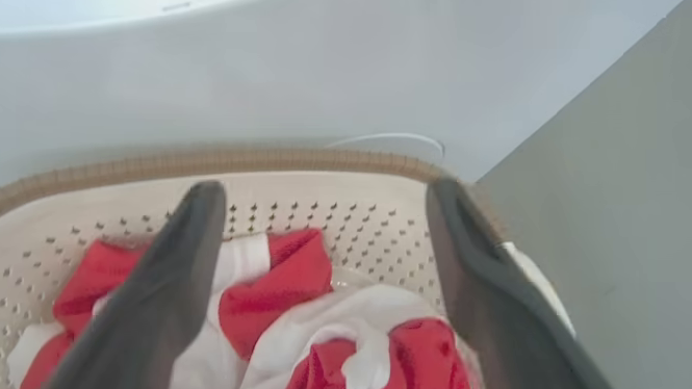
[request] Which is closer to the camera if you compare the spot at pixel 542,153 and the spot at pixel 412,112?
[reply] The spot at pixel 412,112 is nearer the lens.
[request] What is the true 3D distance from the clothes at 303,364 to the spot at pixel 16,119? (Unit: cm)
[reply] ~18.1 centimetres
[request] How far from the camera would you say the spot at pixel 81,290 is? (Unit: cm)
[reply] The spot at pixel 81,290 sits about 29.7 centimetres away.
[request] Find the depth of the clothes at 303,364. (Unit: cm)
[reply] Roughly 27.4 centimetres.
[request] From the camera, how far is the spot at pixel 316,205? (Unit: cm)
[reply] It's roughly 31.3 centimetres from the lens.
